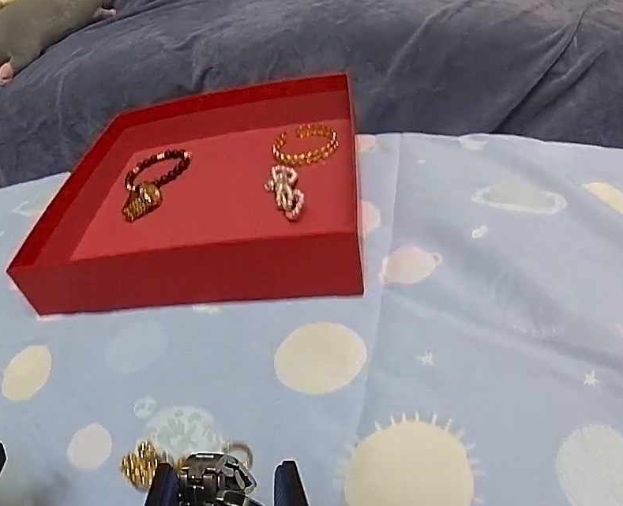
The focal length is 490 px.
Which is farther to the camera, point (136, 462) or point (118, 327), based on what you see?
point (118, 327)

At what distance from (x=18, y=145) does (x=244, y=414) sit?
106.2cm

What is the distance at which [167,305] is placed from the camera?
304mm

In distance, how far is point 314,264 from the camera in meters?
0.274

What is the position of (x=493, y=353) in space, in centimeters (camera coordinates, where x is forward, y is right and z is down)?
(24.4, 9.9, 4.9)

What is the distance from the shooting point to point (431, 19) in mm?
754

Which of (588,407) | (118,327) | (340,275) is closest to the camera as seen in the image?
(588,407)

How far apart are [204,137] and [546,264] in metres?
0.344

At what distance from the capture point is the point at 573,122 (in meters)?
0.750

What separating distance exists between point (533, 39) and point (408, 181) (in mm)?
573

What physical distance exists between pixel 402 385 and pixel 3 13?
1316mm

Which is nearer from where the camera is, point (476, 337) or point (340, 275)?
point (476, 337)

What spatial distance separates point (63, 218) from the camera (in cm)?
36.6

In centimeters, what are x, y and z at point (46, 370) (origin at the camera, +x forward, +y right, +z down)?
(28.1, -17.5, 7.4)

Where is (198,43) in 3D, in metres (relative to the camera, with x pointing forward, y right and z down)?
(0.860, -0.196, -0.411)

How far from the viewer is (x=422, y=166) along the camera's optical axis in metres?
0.377

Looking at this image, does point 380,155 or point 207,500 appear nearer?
point 207,500

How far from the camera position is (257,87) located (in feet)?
1.464

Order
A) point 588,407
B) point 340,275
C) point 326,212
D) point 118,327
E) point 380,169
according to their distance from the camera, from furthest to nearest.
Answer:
point 380,169, point 326,212, point 118,327, point 340,275, point 588,407

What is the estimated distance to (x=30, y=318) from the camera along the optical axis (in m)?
0.323

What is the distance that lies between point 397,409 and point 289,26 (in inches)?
30.10

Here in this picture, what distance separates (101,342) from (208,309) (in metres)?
0.075

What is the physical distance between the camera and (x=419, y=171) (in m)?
0.371
